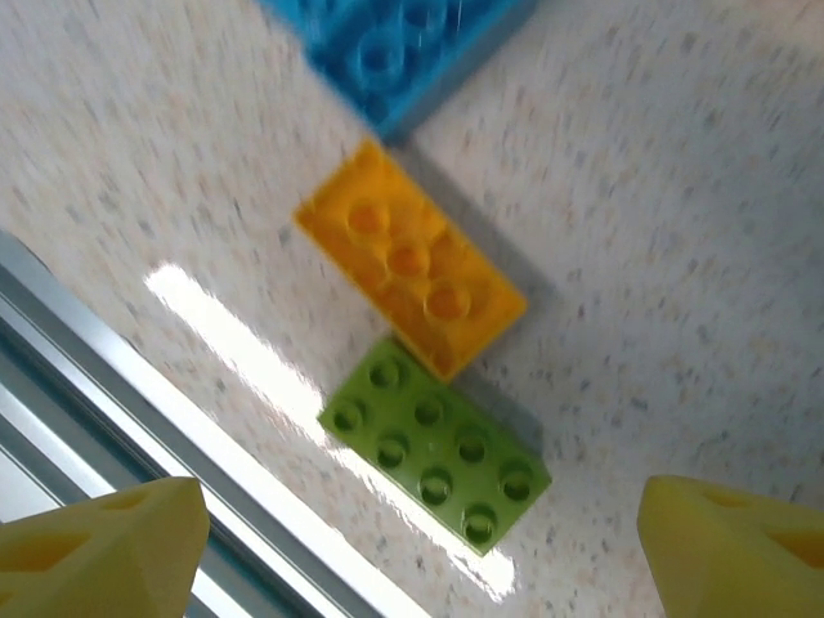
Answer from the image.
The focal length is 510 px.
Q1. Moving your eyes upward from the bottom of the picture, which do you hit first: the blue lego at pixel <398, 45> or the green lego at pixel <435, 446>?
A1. The green lego.

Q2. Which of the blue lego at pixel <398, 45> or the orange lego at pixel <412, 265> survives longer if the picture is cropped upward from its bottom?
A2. The blue lego.

